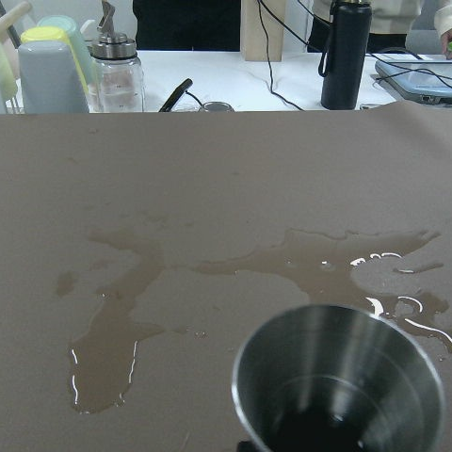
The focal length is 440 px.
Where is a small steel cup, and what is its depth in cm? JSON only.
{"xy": [329, 377], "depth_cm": 14.6}
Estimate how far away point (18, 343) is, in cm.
24.0
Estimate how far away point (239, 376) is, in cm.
11.7
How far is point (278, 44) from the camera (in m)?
1.077
